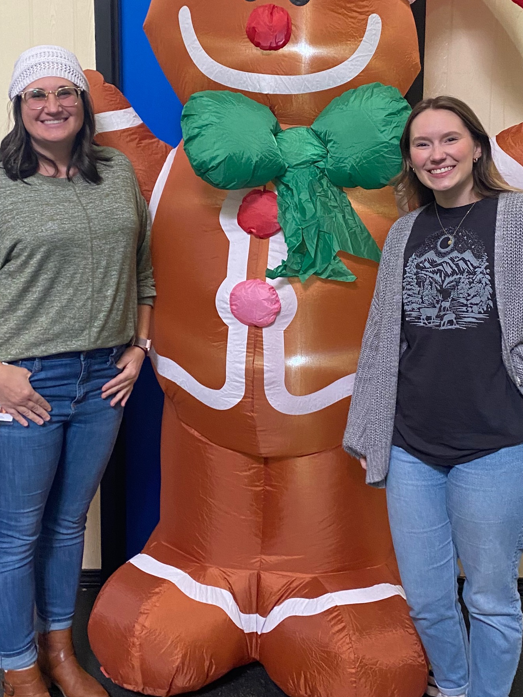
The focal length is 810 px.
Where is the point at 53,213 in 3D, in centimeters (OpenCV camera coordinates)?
(-41, -27, 157)

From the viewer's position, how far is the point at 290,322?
1774 millimetres

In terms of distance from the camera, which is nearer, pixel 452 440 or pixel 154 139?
pixel 452 440

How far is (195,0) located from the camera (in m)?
1.68

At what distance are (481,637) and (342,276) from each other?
2.50 feet

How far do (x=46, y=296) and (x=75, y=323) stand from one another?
0.08 m

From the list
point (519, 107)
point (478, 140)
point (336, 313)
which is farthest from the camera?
point (519, 107)

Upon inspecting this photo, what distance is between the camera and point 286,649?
6.12 ft

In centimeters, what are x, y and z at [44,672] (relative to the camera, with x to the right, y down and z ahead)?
(-50, 74, 197)

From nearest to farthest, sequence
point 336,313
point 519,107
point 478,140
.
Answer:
point 478,140, point 336,313, point 519,107

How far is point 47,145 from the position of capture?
1617 mm

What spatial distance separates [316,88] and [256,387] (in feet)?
2.16

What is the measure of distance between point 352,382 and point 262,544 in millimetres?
445

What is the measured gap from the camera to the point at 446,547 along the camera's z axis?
5.47 feet

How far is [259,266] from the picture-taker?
1.77 meters

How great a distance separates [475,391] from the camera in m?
1.52

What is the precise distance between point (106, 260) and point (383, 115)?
0.63m

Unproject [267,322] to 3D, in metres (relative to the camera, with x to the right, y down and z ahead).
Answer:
(0.01, -0.06, 1.76)

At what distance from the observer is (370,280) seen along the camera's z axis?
5.89 ft

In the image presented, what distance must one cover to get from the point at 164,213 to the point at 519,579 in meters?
1.50

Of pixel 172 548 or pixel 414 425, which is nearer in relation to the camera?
pixel 414 425

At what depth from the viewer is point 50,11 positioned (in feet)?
7.04
